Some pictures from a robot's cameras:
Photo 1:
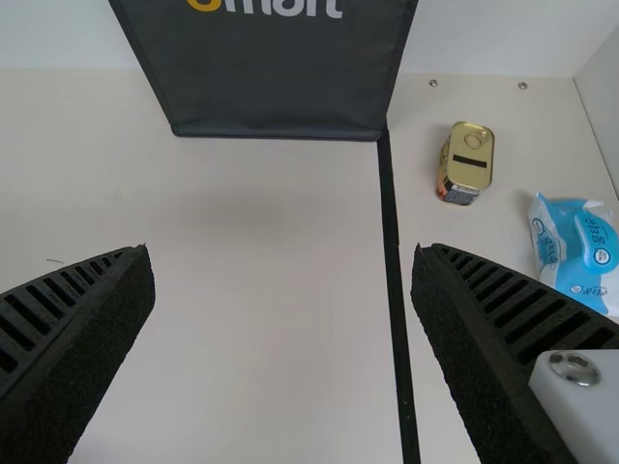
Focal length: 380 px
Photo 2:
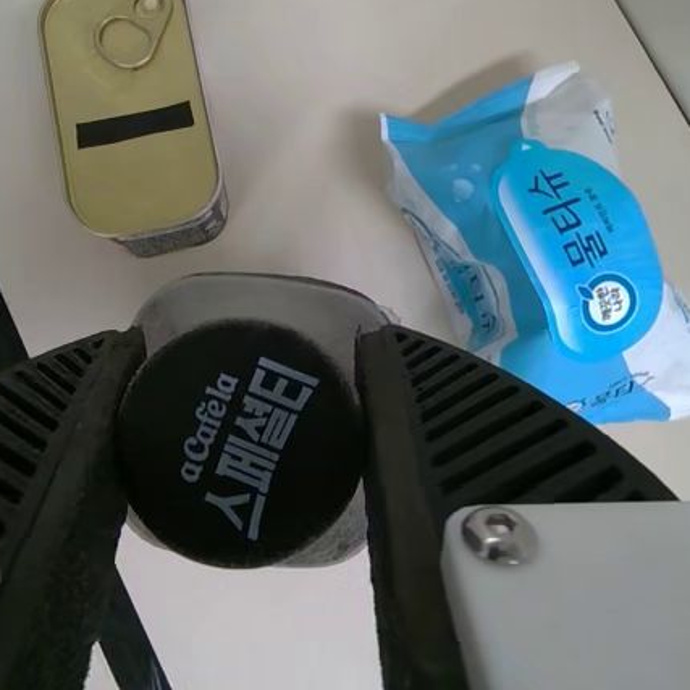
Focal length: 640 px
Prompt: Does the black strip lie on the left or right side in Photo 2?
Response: left

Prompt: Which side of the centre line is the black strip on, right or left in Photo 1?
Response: right

